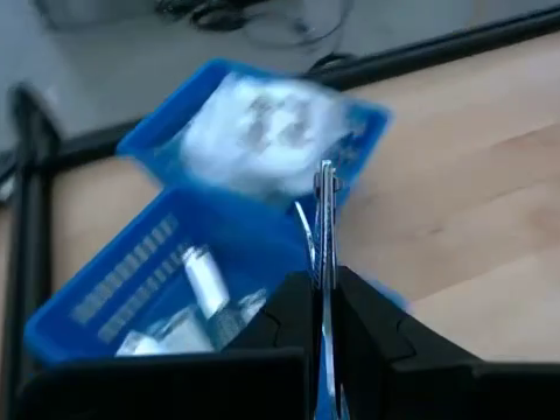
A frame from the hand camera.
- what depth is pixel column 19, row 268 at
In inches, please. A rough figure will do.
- Approximately 10 in.
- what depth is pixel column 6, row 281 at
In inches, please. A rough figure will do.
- Approximately 10 in.
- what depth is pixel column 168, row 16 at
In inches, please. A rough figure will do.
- Approximately 84 in.
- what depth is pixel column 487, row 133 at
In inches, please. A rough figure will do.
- Approximately 13 in.
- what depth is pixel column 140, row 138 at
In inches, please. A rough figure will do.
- Approximately 11 in.
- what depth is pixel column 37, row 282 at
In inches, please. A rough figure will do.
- Approximately 10 in.
